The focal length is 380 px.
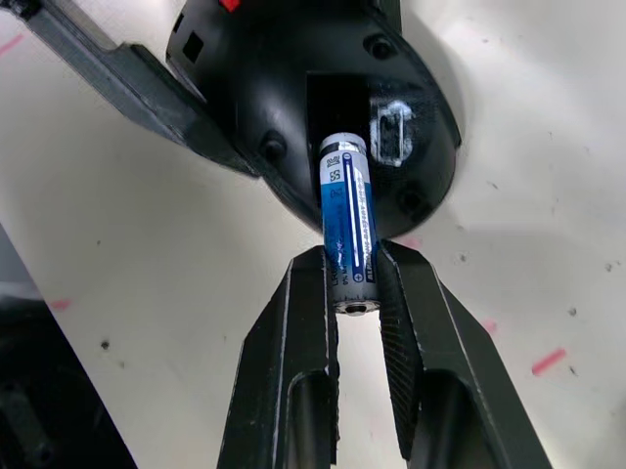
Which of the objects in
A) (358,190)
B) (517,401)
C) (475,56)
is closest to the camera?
(517,401)

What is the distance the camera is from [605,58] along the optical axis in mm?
116

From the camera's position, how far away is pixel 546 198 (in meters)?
0.117

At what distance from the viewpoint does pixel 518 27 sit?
122 mm

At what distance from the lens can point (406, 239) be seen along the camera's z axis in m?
0.121

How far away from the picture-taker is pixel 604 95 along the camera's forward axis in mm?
115

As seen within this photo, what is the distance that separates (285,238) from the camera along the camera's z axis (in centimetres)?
13.0

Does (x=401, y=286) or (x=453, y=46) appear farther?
(x=453, y=46)

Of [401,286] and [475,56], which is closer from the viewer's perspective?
[401,286]

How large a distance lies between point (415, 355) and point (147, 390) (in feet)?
0.381

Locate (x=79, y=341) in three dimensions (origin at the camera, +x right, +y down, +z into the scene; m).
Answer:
(-0.090, 0.042, 0.145)

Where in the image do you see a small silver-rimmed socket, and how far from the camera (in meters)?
(390,124), 0.104 meters

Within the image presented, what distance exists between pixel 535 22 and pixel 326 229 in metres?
0.097

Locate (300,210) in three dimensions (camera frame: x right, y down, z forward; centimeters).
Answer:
(-0.4, -0.6, 11.4)

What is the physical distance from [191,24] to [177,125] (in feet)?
0.132

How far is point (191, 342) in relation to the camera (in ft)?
0.445

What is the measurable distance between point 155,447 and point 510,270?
0.136m

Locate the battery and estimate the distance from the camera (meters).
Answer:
[348, 220], 0.097 meters

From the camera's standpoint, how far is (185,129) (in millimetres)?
103
